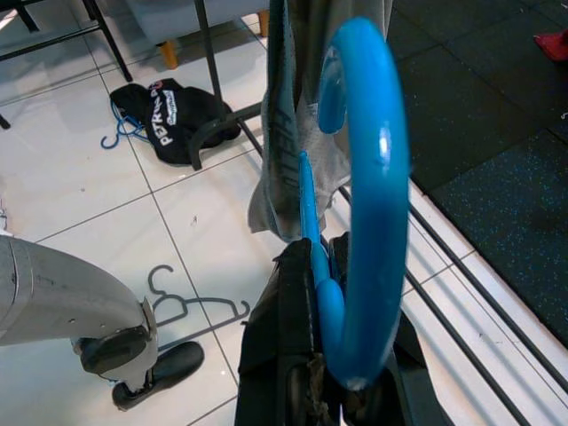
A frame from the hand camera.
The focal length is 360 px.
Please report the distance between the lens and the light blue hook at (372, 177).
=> approx. 47 millimeters
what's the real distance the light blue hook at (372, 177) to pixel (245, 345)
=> approx. 40 millimeters
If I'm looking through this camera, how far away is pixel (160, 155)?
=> approx. 989 millimeters
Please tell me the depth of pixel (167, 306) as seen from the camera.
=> approx. 808 millimeters
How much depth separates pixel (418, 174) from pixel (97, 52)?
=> approx. 292 millimeters
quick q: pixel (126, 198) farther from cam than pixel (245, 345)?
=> yep
